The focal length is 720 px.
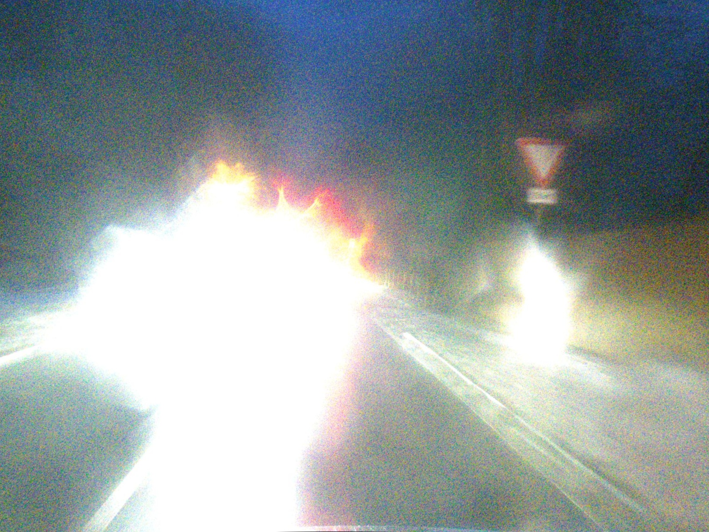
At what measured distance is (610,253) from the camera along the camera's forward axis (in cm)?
1155

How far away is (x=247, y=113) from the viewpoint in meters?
38.7

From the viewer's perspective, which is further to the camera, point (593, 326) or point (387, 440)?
point (593, 326)

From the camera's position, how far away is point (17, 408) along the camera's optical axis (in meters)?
7.14

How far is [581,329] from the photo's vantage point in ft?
41.6

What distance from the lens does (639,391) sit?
7924mm

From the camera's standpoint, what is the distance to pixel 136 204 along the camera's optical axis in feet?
109

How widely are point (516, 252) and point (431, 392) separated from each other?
9.25m

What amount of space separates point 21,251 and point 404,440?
26485mm

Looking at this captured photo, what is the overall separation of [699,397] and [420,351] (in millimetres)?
5412

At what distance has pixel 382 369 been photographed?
1026 centimetres

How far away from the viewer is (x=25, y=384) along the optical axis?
8.64 m

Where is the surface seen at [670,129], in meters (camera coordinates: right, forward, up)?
(8.83, 20.27, 3.65)

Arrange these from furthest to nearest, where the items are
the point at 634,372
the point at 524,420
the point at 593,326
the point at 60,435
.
the point at 593,326 > the point at 634,372 > the point at 524,420 > the point at 60,435

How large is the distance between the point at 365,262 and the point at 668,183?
130ft

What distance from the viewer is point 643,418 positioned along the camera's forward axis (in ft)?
22.2

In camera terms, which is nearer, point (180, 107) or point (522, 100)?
point (522, 100)

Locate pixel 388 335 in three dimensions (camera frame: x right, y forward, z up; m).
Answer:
(0.71, 14.76, -1.36)

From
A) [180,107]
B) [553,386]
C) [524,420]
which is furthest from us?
[180,107]

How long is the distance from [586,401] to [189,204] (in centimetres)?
3404

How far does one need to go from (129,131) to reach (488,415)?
114 feet

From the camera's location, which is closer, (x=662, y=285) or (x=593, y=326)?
(x=662, y=285)

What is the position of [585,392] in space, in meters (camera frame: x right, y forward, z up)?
(2.56, 8.05, -1.34)
